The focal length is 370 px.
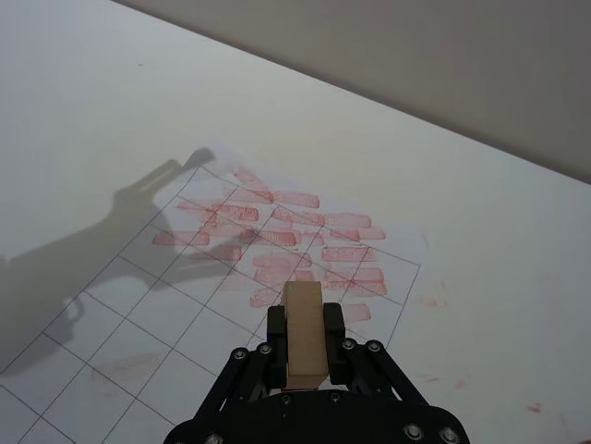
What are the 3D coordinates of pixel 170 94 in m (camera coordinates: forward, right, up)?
(0.351, -0.122, 0.123)

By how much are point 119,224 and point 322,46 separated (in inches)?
10.19

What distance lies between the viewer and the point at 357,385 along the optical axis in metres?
0.137

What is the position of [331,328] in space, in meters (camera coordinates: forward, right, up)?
(0.153, 0.015, -0.045)

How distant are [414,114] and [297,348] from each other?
0.287 m

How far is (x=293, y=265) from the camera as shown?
0.870 ft

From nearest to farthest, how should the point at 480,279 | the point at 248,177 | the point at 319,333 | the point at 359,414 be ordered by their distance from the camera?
the point at 359,414, the point at 319,333, the point at 480,279, the point at 248,177

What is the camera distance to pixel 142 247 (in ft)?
0.904

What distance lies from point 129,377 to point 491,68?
13.88 inches

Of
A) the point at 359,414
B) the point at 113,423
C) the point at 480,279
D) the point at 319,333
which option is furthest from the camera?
the point at 480,279

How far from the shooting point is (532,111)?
0.296 m

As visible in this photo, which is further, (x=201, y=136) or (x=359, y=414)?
(x=201, y=136)

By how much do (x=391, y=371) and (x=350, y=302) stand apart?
0.118 metres

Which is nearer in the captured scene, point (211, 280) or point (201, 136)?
point (211, 280)

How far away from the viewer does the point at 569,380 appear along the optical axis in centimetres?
22.1

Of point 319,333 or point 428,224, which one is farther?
point 428,224

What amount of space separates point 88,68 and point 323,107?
24.5 cm

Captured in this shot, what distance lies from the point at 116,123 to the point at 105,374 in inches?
8.66

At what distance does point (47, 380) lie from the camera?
0.755 feet

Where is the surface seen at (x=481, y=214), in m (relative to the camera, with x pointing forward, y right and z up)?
(0.281, 0.144, 0.006)

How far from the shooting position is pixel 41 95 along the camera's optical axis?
0.353 meters

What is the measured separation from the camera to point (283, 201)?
0.960ft

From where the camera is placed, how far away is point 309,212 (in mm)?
287
